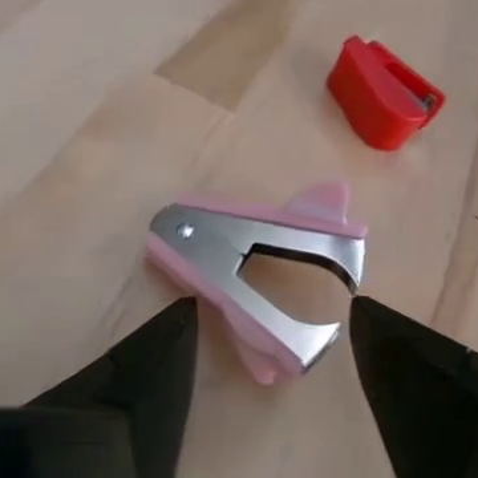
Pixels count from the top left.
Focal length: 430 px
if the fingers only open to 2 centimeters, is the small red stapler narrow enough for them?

Nope.

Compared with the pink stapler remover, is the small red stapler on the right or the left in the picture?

right

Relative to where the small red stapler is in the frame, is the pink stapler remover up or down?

down

